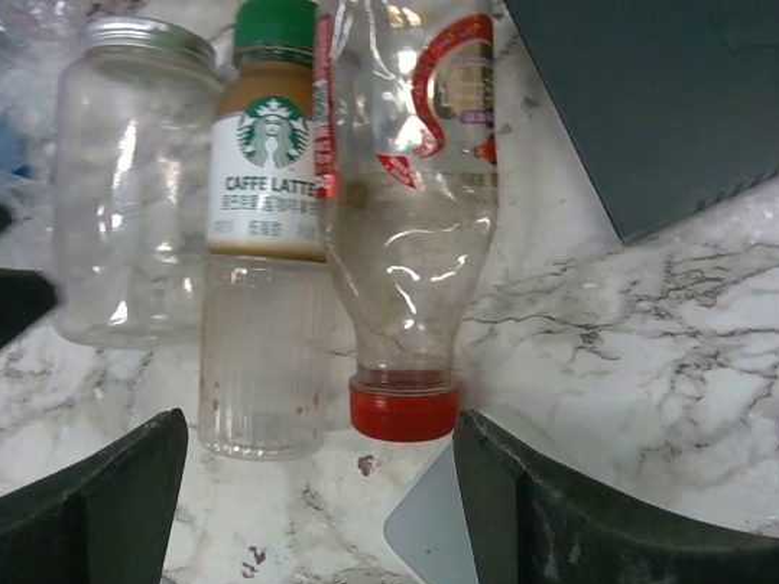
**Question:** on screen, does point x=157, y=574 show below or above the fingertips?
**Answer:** below

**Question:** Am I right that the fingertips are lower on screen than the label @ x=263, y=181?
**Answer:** yes

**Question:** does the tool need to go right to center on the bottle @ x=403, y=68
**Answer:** yes

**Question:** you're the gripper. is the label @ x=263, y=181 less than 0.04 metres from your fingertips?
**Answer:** no

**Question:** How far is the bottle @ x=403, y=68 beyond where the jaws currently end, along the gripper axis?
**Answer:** roughly 0.092 metres

